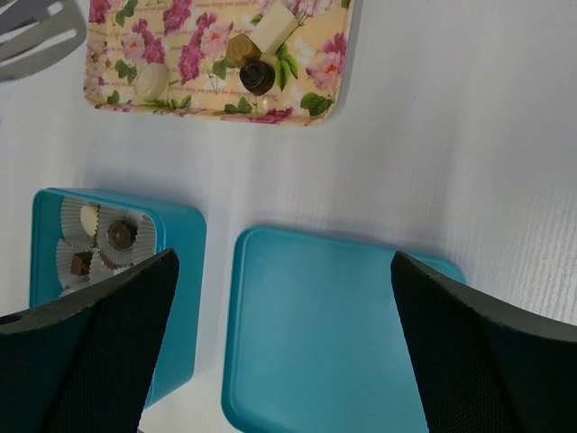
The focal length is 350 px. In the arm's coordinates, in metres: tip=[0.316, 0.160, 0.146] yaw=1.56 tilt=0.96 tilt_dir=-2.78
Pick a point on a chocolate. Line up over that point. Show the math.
Chocolate: pixel (121, 230)
Going straight down, the gripper lands at: (366, 239)
Gap right in the picture ≈ -0.250 m
Gap up in the picture ≈ 0.000 m
Picture right, in the arm's axes = (cos(yaw), sin(yaw)) = (cos(1.56), sin(1.56)) = (0.011, 1.000)
Picture up, in the arm's axes = (-sin(yaw), cos(yaw)) = (-1.000, 0.011)
Move = gap right × picture right + gap up × picture up = -0.250 × (0.011, 1.000) + 0.000 × (-1.000, 0.011) = (-0.003, -0.250) m
New position = tip + move = (0.316, 0.160) + (-0.003, -0.250) = (0.313, -0.090) m
Distance to move = √((-0.003)² + (-0.250)²) = 0.250 m
Lined up before the move (within 0.02 m)? 0.250 ≥ 0.02, so no
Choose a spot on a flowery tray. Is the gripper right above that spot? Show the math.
Flowery tray: pixel (185, 35)
Going straight down, the gripper lands at: (366, 239)
Gap right in the picture ≈ -0.171 m
Gap up in the picture ≈ 0.186 m
Picture right, in the arm's axes = (cos(yaw), sin(yaw)) = (cos(1.56), sin(1.56)) = (0.011, 1.000)
Picture up, in the arm's axes = (-sin(yaw), cos(yaw)) = (-1.000, 0.011)
Move = gap right × picture right + gap up × picture up = -0.171 × (0.011, 1.000) + 0.186 × (-1.000, 0.011) = (-0.188, -0.169) m
New position = tip + move = (0.316, 0.160) + (-0.188, -0.169) = (0.128, -0.009) m
Distance to move = √((-0.188)² + (-0.169)²) = 0.253 m
Lined up (within 0.02 m)? 0.253 ≥ 0.02, so no
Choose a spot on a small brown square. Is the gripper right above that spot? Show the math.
Small brown square: pixel (81, 259)
Going straight down, the gripper lands at: (366, 239)
Gap right in the picture ≈ -0.316 m
Gap up in the picture ≈ -0.034 m
Picture right, in the arm's axes = (cos(yaw), sin(yaw)) = (cos(1.56), sin(1.56)) = (0.011, 1.000)
Picture up, in the arm's axes = (-sin(yaw), cos(yaw)) = (-1.000, 0.011)
Move = gap right × picture right + gap up × picture up = -0.316 × (0.011, 1.000) + (-0.034) × (-1.000, 0.011) = (0.031, -0.316) m
New position = tip + move = (0.316, 0.160) + (0.031, -0.316) = (0.347, -0.156) m
Distance to move = √(0.031² + (-0.316)²) = 0.318 m
Lined up (within 0.02 m)? 0.318 ≥ 0.02, so no
